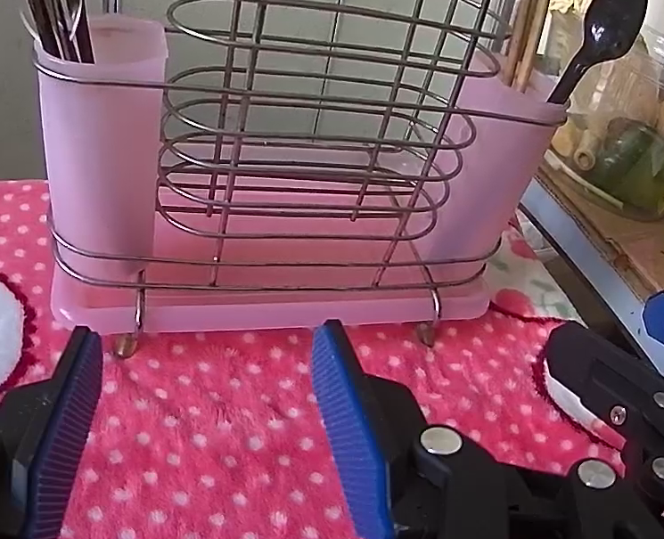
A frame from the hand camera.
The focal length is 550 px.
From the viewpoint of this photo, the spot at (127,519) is 22.2 cm away.
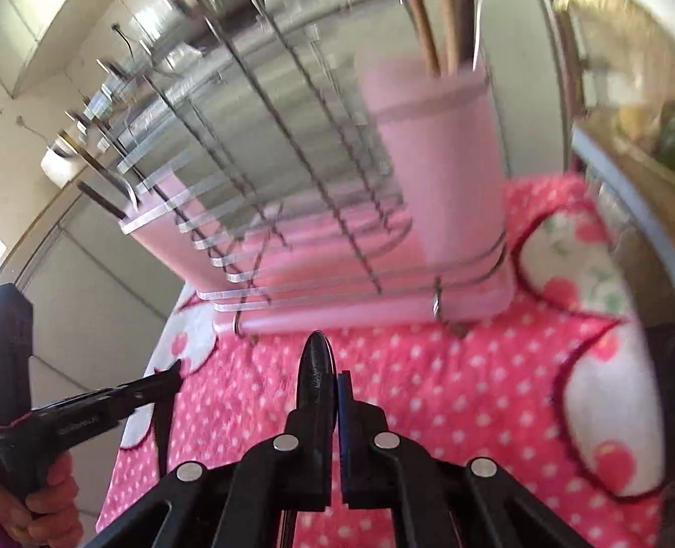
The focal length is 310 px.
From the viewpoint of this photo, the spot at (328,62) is 64.9 cm away.
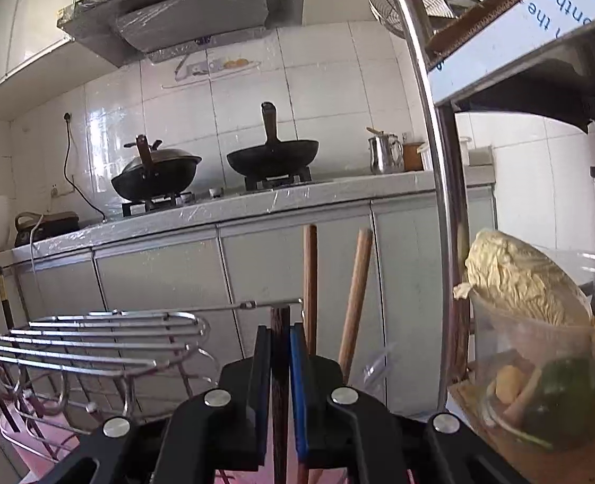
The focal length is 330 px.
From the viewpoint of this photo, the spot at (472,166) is 79.2 cm away.
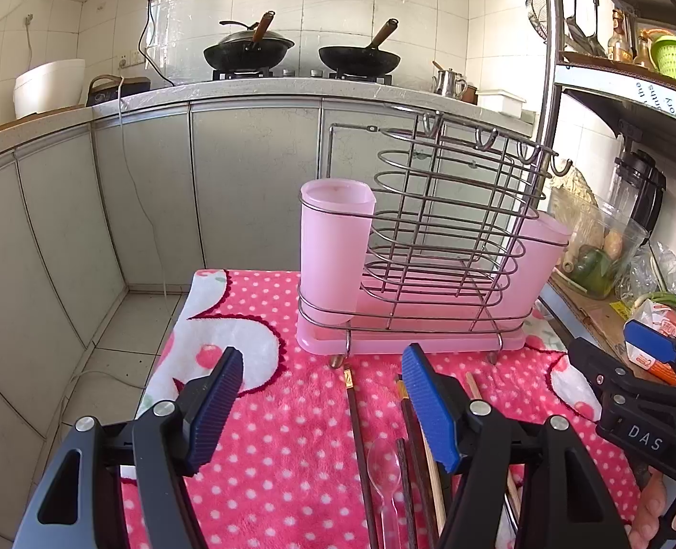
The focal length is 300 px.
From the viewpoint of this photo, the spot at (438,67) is 108.0 cm away.
